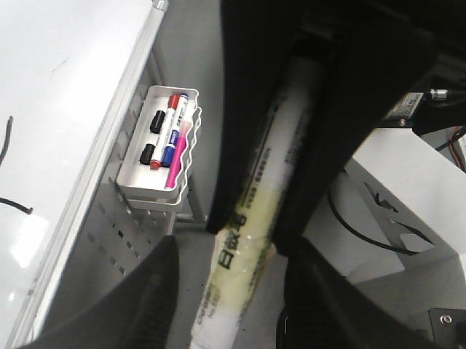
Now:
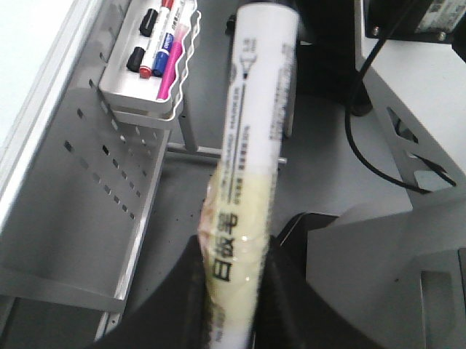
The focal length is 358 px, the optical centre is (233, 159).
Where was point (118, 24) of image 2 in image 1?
[132, 126]
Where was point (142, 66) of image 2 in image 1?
[152, 160]
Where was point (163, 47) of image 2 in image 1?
[170, 142]
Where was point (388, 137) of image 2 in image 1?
[370, 206]
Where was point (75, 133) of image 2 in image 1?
[96, 224]
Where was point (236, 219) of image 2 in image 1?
moved
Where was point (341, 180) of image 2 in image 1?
[346, 240]
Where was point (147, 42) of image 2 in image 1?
[156, 139]
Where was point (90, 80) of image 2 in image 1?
[109, 177]
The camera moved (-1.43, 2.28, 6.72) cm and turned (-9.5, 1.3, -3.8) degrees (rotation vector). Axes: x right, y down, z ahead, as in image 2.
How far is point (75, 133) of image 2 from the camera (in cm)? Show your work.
Same point in image 1: (96, 224)
Lens distortion: small
Corrected for the turn = (96, 224) rotated by (9.5, -1.3, 3.8) degrees = (87, 155)
Disparity in y = 155 - 133 = 22 px
Pixels from centre = 155 - 159 = -4 px
Depth = (focal length * move down - pixels from centre * move ahead) / disparity = (358 * 2.28 - (-4) * 6.72) / 22 = (816.24 - (-26.88)) / 22 = 843.12 / 22 = 38.3 cm
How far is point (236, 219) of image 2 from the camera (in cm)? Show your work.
Same point in image 1: it moved, so can't triangulate
Depth by eye ~ 9.4 cm
